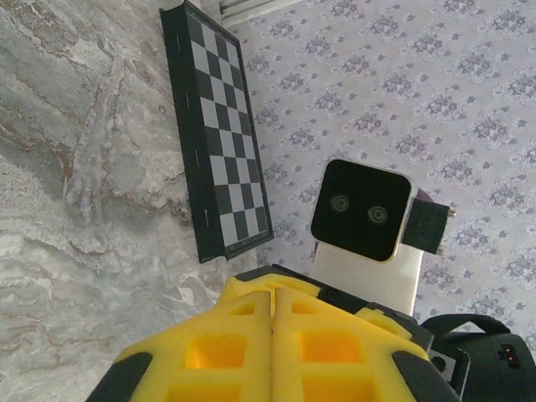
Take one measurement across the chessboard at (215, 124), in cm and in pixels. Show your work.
Actual size: about 35.2 cm
Edges: (195, 7), (237, 253)
Apparent size = sqrt((237 - 195)^2 + (253 - 7)^2) = 250 px
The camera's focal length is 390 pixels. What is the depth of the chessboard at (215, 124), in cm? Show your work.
Distance from the camera = focal length * actual size / apparent size = 390 * 35.2 / 250 = 54.9 cm
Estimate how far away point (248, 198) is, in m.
0.591
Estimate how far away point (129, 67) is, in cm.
44.7
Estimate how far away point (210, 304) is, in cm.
50.9
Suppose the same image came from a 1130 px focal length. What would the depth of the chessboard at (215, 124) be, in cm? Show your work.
Distance from the camera = focal length * actual size / apparent size = 1130 * 35.2 / 250 = 159.1 cm
